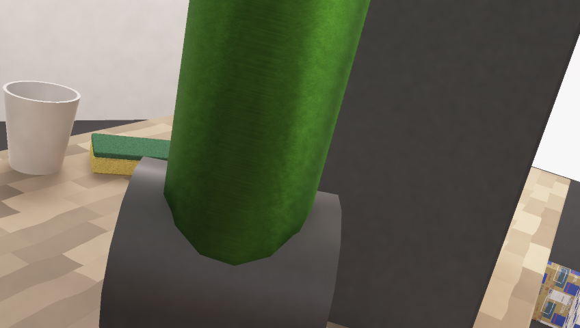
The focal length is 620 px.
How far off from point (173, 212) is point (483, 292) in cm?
29.9

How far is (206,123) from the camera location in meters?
0.226

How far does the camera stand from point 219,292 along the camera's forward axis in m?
0.252

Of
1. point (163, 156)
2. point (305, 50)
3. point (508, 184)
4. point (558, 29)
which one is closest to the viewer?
point (305, 50)

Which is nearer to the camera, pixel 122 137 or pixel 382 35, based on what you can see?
pixel 382 35

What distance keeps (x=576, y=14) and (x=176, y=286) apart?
0.310 metres

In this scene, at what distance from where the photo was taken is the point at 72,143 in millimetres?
739

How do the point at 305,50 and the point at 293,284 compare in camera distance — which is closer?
the point at 305,50

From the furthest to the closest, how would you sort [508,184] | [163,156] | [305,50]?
[163,156] > [508,184] > [305,50]

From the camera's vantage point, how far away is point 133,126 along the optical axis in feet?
2.782

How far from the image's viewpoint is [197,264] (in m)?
0.250

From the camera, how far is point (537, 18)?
1.328 feet

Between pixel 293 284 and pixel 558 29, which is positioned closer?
pixel 293 284

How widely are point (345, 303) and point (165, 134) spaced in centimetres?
43.6

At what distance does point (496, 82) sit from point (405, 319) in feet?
0.636

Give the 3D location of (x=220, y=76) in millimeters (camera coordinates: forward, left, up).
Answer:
(216, 24, 30)

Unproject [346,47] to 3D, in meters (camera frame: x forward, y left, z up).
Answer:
(0.219, -0.020, 0.041)

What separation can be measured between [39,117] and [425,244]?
389 mm

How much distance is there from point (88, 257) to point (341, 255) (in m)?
0.207

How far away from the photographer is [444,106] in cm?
43.2

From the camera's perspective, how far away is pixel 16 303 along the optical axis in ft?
1.428

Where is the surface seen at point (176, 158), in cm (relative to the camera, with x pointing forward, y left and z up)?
(24.6, 4.5, 0.2)

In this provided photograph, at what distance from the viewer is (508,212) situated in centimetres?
44.5
